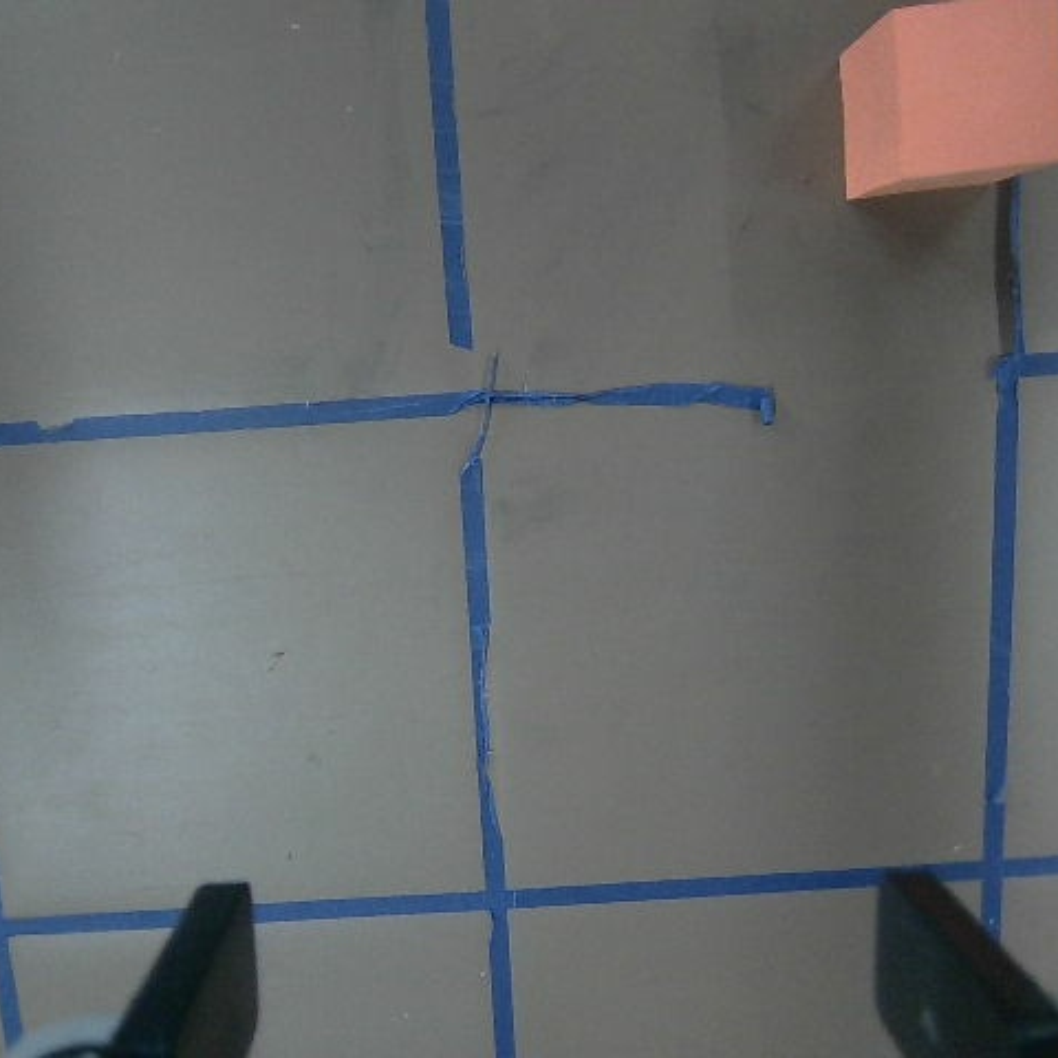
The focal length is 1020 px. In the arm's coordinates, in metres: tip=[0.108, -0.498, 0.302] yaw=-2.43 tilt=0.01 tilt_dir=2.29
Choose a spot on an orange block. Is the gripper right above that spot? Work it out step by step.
Orange block: pixel (951, 87)
Going straight down, the gripper lands at: (515, 582)
Error right in the picture ≈ 0.160 m
Error up in the picture ≈ 0.191 m
Picture right, in the arm's axes = (cos(yaw), sin(yaw)) = (cos(-2.43), sin(-2.43)) = (-0.757, -0.653)
Picture up, in the arm's axes = (-sin(yaw), cos(yaw)) = (0.653, -0.757)
Move = error right * picture right + error up * picture up = 0.160 * (-0.757, -0.653) + 0.191 * (0.653, -0.757) = (0.004, -0.249) m
Target = tip + move = (0.108, -0.498) + (0.004, -0.249) = (0.112, -0.747) m
Length of the move = sqrt(0.004^2 + (-0.249)^2) = 0.249 m
Lined up (within 0.02 m)? 0.249 >= 0.02, so no
